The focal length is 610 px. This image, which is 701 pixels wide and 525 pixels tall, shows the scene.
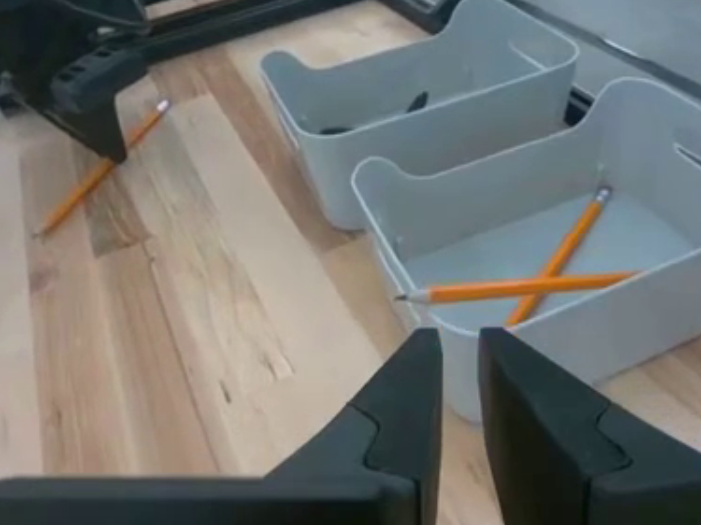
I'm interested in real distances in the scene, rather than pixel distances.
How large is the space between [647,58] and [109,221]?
2324 millimetres

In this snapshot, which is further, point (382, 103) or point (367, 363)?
point (382, 103)

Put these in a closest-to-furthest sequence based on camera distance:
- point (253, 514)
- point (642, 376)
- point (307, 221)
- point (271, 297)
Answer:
1. point (253, 514)
2. point (642, 376)
3. point (271, 297)
4. point (307, 221)

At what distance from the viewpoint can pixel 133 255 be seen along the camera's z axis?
42.8cm

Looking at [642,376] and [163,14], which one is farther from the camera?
[163,14]

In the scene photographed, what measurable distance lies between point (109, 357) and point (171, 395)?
0.053 m

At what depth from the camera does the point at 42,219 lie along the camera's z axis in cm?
47.5

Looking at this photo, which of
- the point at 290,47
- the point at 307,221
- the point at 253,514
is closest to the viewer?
the point at 253,514

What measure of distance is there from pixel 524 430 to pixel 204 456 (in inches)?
10.18

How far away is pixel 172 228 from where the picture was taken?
44.4cm

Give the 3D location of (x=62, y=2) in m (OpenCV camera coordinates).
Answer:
(-0.194, -0.176, 0.419)

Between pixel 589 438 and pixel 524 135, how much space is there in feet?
1.159

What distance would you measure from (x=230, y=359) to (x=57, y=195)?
0.802 ft

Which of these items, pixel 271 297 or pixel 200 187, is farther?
pixel 200 187

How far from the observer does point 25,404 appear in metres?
0.350

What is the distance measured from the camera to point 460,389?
0.279 metres

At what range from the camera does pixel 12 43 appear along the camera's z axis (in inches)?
17.11

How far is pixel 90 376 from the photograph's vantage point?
0.357m

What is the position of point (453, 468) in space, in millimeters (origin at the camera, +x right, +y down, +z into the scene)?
(48, 96, 282)

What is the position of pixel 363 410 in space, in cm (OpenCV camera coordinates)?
(0.2, 1.8, 7.5)

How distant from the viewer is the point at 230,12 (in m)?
0.695

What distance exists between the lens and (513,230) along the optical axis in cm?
38.2

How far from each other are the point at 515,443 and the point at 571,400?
0.012 meters
